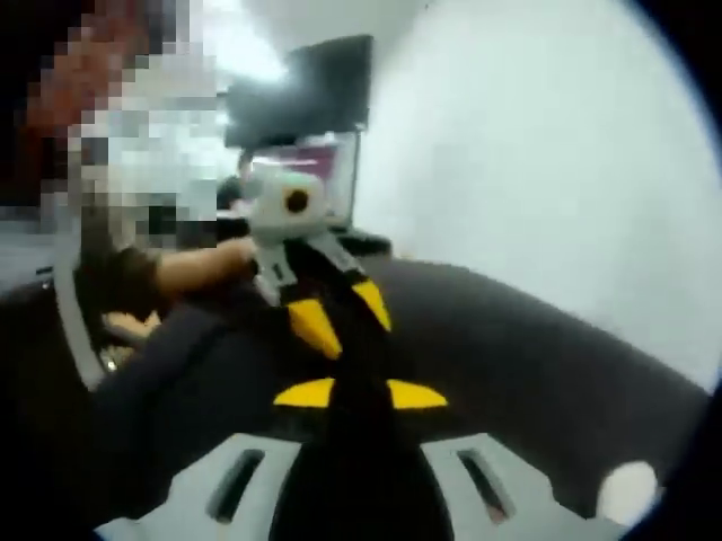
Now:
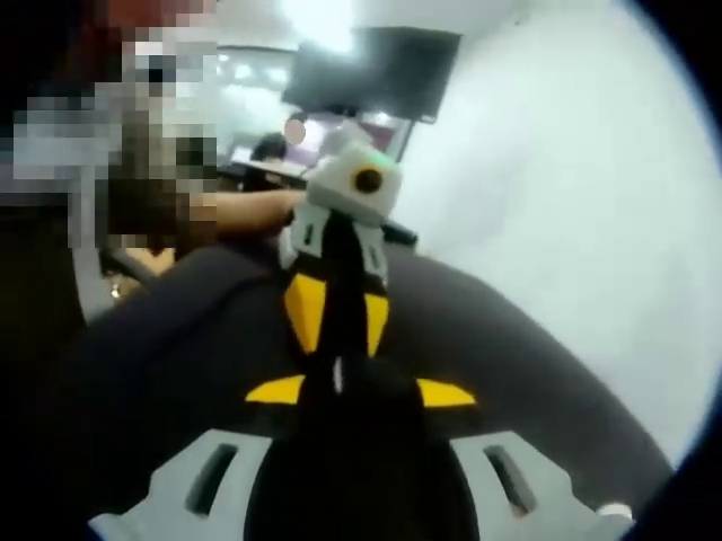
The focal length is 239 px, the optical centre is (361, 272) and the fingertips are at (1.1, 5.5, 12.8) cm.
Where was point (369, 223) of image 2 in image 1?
[319, 236]
